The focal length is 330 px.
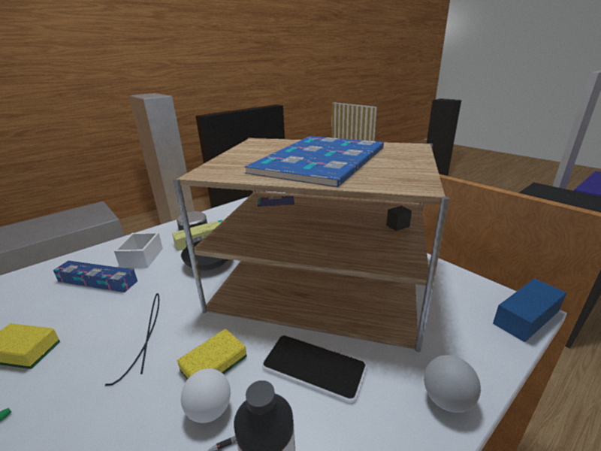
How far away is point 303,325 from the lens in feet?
1.976

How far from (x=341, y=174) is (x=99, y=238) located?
2.036 m

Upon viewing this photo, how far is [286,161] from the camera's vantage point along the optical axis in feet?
1.827

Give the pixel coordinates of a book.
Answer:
(317, 160)

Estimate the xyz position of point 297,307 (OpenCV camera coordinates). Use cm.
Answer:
(-0.7, 16.1, 64.4)

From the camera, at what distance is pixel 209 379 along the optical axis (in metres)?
0.442

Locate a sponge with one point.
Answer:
[25,344]

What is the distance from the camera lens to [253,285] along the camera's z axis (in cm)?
71.2

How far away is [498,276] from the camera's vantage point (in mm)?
841

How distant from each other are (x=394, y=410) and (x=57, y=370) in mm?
537

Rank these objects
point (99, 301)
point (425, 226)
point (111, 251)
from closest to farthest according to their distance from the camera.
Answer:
1. point (99, 301)
2. point (111, 251)
3. point (425, 226)

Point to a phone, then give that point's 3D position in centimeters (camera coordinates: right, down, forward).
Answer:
(316, 367), at (2.6, 22.5, 52.1)

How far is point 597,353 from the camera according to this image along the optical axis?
57.75 inches

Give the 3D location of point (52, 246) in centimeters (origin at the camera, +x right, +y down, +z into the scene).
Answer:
(-142.2, 11.9, 189.4)

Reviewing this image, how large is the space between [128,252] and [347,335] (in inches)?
21.58

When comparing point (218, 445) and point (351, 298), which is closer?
point (218, 445)

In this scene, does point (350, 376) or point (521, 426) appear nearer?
point (350, 376)

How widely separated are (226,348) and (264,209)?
1.029 feet

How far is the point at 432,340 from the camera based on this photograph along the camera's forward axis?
0.574 m

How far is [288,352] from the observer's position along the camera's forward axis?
54.9 centimetres

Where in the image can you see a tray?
(138, 255)
